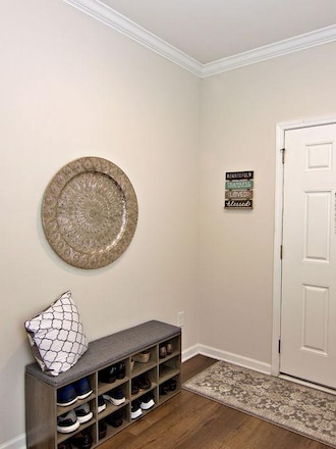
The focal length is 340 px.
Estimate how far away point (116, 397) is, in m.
2.168
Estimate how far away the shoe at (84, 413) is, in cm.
195.8
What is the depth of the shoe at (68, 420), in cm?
187.0
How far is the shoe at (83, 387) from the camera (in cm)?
193.7
